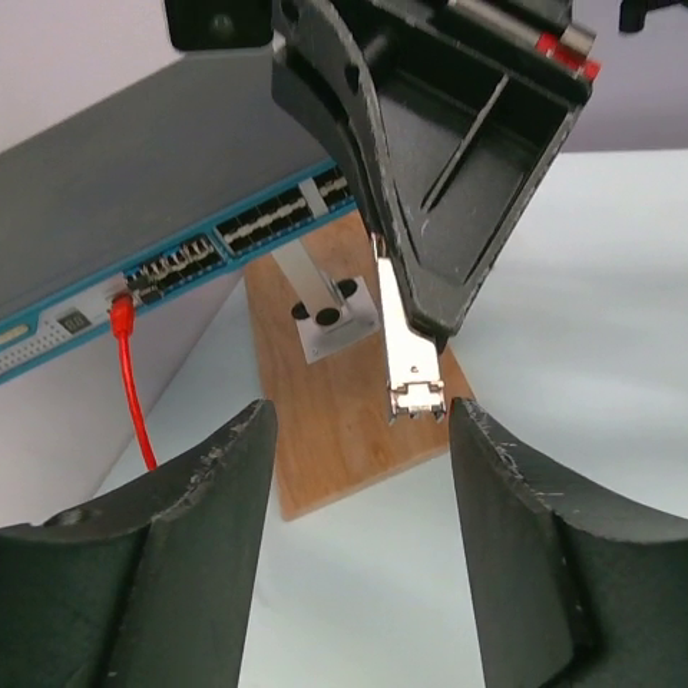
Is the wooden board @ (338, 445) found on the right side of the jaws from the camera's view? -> No.
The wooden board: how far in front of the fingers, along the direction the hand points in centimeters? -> 20.5
